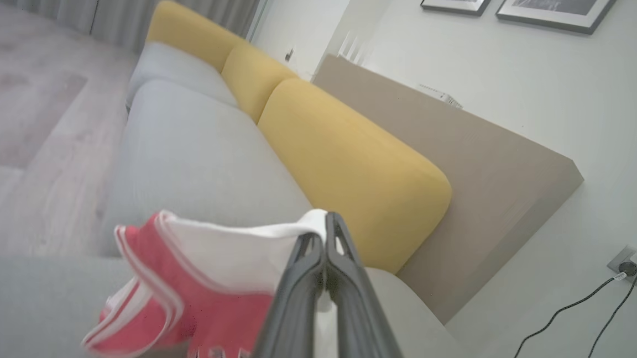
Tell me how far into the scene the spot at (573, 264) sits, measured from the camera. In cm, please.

87.6 centimeters or so.

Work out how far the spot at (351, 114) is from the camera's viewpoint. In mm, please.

1146 millimeters, roughly.

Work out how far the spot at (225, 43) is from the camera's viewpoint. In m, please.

Around 2.506 meters.

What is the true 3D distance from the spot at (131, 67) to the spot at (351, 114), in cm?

Best guess: 239.7 centimeters.

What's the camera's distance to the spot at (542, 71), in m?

1.123 meters.

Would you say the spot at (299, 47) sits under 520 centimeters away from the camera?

yes

